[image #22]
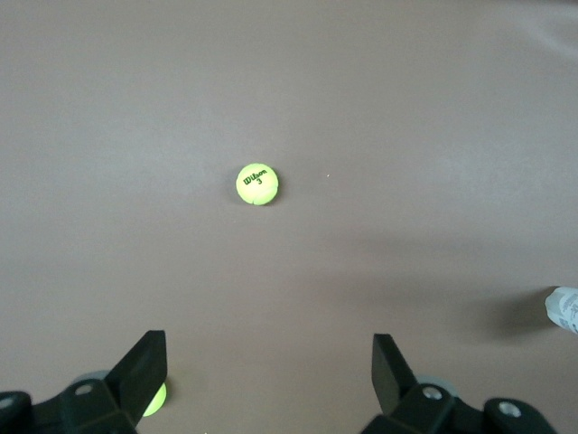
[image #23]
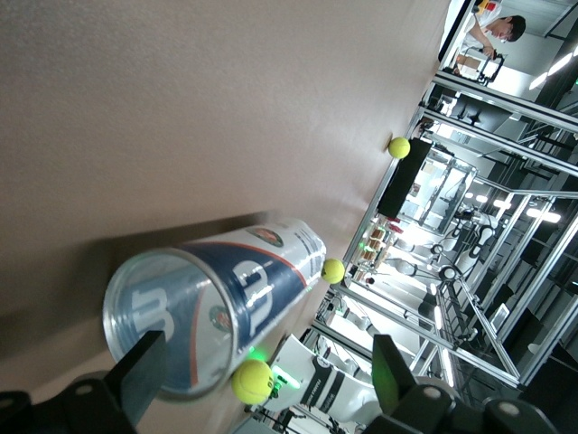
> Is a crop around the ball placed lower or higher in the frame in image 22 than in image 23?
higher
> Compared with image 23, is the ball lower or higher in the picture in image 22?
higher
